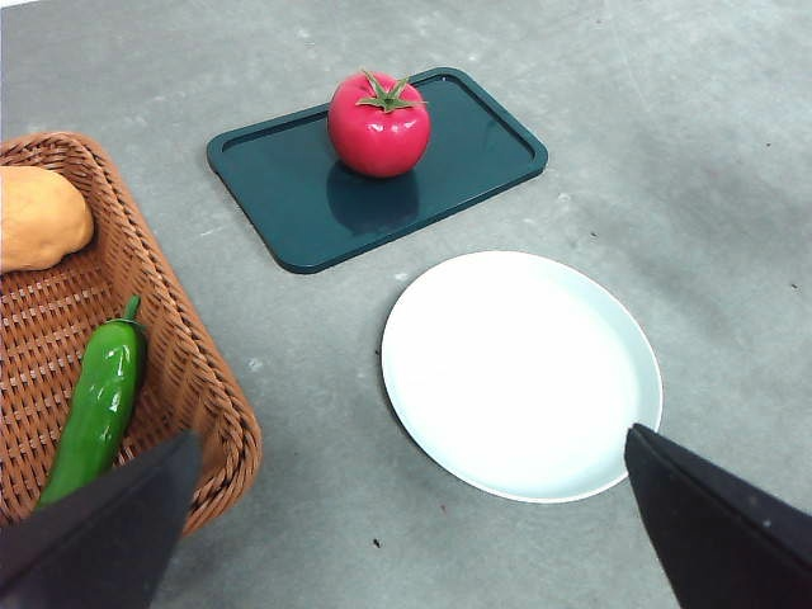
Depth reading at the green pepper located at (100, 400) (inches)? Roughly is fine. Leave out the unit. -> 12
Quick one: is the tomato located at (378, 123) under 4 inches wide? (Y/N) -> Y
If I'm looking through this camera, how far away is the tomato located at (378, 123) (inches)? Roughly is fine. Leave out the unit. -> 17
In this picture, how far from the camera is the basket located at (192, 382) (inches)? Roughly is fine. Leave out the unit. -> 12
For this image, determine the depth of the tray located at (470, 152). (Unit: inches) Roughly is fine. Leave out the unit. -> 20
